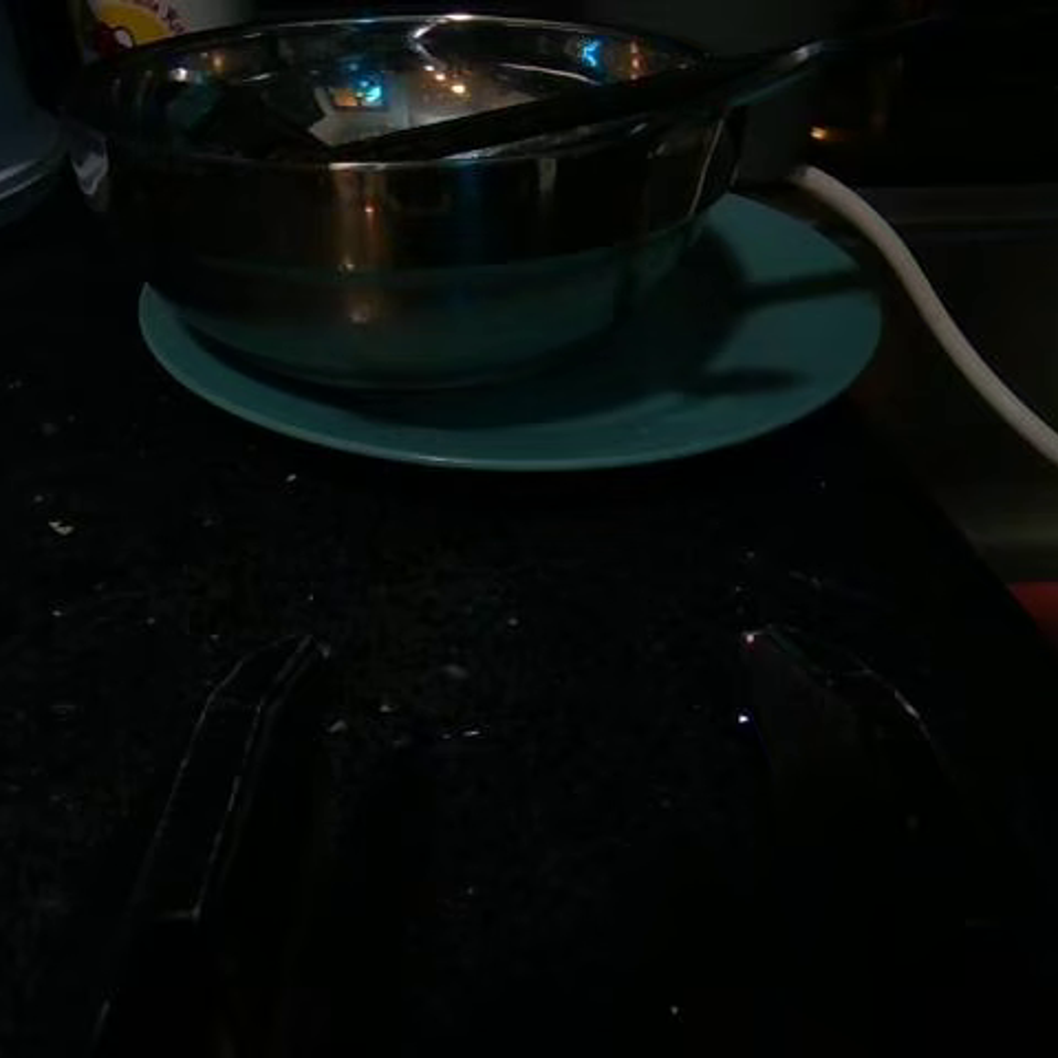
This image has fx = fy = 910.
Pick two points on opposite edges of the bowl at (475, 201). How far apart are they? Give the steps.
Real span ≈ 13.9 cm
Edge pixels: (89, 201), (710, 201)
Span in pixels = 710 − 89 = 621 px
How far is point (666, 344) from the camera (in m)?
0.255
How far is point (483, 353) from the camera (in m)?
0.201
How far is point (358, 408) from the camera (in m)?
0.221
